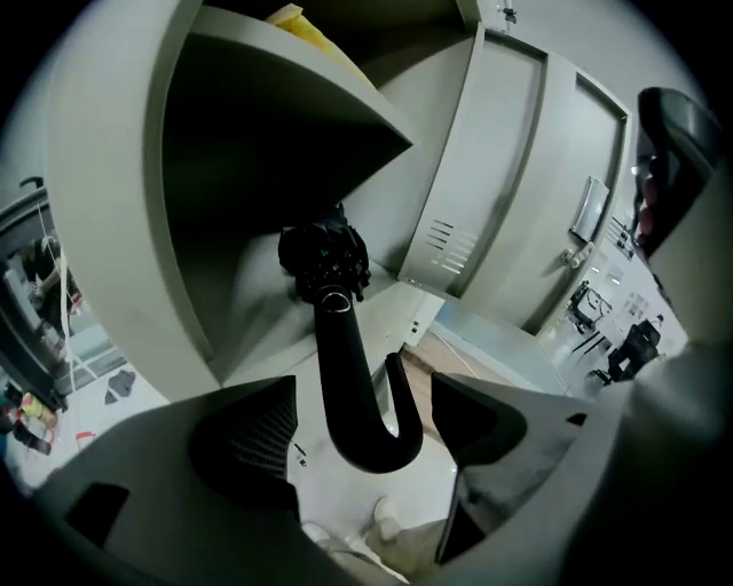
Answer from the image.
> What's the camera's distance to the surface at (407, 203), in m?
0.239 m
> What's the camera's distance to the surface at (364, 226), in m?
0.291 m
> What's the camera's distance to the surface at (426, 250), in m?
0.246 m
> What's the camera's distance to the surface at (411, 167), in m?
0.213 m
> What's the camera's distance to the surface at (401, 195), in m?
0.238 m
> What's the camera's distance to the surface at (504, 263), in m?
0.202 m
